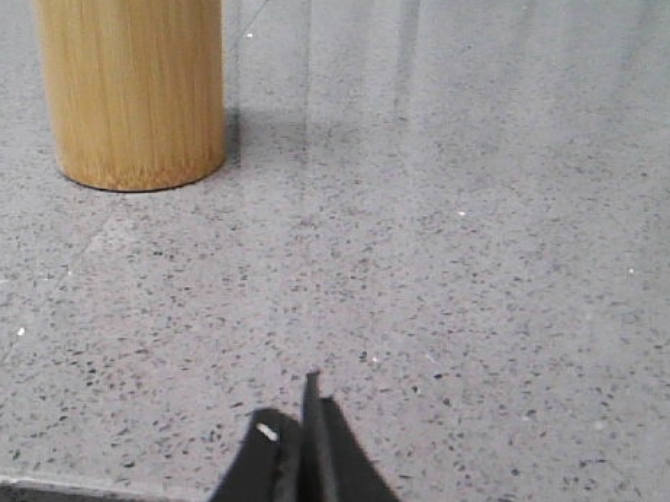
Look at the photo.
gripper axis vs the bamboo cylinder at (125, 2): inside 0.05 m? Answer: No.
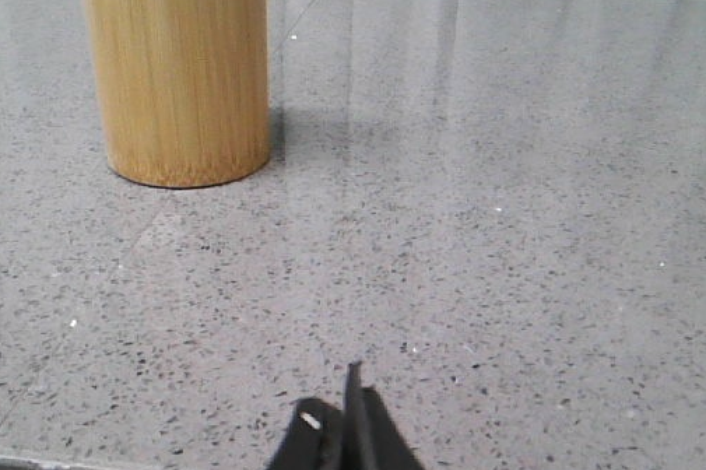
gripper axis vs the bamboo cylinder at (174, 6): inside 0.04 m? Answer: No.
